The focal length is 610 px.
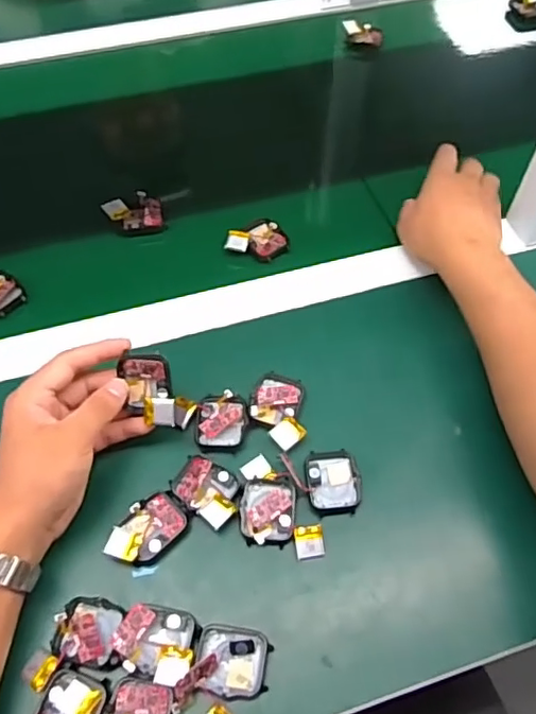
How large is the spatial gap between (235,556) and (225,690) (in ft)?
0.27

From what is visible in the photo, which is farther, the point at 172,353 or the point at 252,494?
the point at 172,353

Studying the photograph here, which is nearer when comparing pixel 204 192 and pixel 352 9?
pixel 352 9

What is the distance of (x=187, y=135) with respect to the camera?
1.20m

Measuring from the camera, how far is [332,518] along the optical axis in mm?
427

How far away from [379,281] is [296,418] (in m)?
0.15

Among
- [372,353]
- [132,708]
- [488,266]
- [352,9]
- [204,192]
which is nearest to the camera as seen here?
[132,708]

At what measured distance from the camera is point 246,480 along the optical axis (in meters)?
0.43

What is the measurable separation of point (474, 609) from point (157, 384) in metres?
0.25

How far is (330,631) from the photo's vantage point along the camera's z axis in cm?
39.0

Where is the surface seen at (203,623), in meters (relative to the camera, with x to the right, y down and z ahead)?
(-0.042, 0.171, 0.389)

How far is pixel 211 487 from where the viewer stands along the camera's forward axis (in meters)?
0.43

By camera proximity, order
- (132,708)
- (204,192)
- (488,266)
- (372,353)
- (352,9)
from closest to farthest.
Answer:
1. (132,708)
2. (488,266)
3. (372,353)
4. (352,9)
5. (204,192)

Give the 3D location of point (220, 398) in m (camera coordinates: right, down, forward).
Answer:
(-0.036, 0.032, 0.464)

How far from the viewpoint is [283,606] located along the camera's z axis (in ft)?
1.31

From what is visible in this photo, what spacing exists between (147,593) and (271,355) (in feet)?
0.68

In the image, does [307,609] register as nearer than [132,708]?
No

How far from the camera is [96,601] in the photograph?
0.39 m

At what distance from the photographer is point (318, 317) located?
0.52 meters

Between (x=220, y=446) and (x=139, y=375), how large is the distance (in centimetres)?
7.9

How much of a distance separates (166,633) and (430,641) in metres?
0.17

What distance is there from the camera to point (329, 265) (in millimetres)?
535

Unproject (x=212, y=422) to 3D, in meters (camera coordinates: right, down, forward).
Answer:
(-0.041, 0.049, 0.452)
